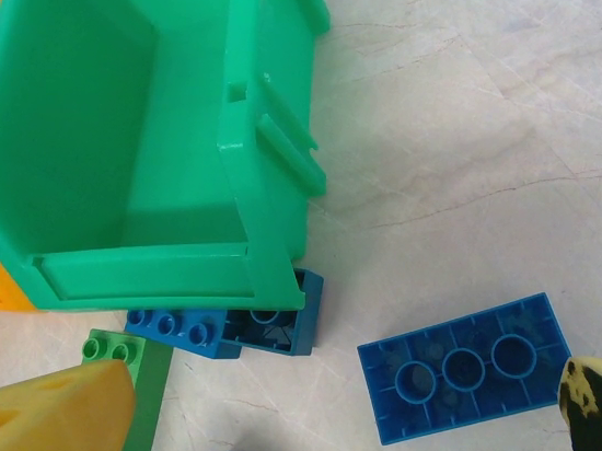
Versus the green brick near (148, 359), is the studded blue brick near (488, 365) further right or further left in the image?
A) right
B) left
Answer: A
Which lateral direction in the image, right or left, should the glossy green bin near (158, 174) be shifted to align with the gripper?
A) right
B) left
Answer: A
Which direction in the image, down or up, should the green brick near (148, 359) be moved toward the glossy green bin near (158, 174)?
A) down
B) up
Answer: B
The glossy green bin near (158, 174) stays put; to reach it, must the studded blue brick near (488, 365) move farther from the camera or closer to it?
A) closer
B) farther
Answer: B
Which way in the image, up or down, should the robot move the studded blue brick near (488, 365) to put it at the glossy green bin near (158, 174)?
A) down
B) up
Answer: B
